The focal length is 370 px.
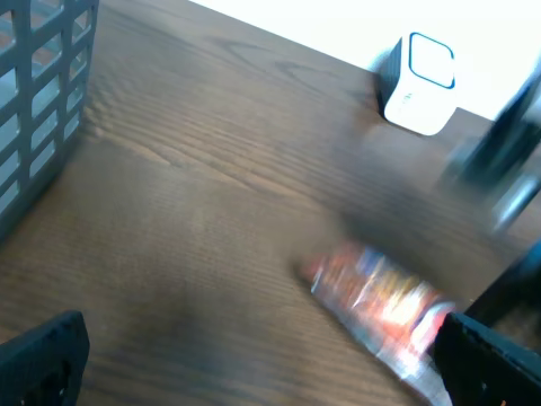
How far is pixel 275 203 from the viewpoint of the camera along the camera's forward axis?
1.060 feet

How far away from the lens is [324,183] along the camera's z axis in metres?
0.365

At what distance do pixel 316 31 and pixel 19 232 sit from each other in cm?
49.4

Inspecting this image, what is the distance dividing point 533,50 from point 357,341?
563 mm

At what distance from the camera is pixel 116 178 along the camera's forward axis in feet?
0.908

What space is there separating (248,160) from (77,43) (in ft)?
0.606

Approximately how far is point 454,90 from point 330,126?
178mm

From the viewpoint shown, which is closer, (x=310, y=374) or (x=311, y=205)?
(x=310, y=374)

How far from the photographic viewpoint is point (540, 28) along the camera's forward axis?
54.6 cm

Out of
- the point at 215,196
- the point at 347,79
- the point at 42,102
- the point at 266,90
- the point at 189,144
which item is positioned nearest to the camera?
the point at 42,102

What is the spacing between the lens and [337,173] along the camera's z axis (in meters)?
0.384

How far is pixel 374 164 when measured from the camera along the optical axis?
0.422m

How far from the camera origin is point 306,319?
260mm

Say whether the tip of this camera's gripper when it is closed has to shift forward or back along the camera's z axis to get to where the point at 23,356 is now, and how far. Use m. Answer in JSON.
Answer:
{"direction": "back", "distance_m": 0.023}

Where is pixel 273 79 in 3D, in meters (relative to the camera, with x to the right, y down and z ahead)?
(0.003, -0.156, 0.463)

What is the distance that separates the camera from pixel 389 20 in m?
0.546

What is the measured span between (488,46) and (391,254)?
43.1cm

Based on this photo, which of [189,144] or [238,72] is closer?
[189,144]

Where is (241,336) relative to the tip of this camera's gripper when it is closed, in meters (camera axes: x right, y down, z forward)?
(-0.015, 0.052, 0.140)

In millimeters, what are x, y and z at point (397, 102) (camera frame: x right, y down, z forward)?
(164, -131, 480)

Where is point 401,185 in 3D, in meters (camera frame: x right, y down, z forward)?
(0.147, -0.020, 0.415)

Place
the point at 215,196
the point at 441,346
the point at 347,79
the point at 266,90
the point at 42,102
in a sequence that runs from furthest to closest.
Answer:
the point at 347,79 → the point at 266,90 → the point at 215,196 → the point at 42,102 → the point at 441,346

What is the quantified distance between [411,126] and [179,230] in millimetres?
367

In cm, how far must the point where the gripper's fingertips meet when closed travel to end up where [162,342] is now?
14.2

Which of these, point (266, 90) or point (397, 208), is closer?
point (397, 208)

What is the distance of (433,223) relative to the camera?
1.275ft

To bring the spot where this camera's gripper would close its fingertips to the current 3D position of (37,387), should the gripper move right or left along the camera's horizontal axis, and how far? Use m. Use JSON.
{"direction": "left", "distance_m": 0.047}
